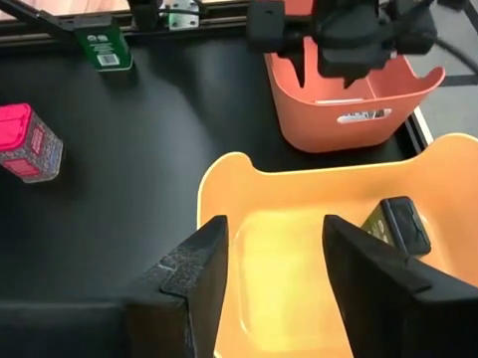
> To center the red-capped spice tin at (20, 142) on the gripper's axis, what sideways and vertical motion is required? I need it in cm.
It's 27.6cm to the left and 3.8cm down.
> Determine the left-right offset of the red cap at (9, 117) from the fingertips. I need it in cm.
About 29.9cm to the left, I think.
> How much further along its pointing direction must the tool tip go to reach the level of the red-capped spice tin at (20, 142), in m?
About 0.261m along the axis.
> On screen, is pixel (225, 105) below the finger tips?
No.
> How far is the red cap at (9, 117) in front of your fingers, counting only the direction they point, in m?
Looks like 0.284m.
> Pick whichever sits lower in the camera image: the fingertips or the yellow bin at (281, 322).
In the camera image, the yellow bin at (281, 322) appears lower than the fingertips.
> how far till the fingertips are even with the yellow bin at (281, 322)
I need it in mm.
Close to 162mm.
